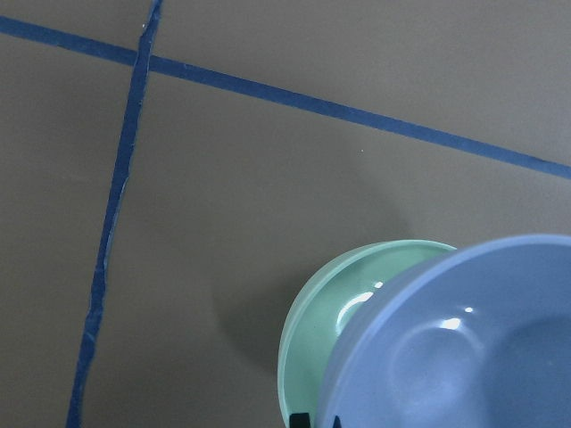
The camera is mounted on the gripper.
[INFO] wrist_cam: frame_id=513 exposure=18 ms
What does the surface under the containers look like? It is a plain, flat grey-brown surface with dark blue lines across it.
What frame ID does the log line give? The log line gives a frame ID of 513.
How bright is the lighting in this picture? Rather dim
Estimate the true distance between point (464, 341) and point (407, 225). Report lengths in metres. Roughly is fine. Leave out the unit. 0.11
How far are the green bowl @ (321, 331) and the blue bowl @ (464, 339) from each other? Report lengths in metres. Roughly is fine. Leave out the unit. 0.09
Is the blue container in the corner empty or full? It looks empty
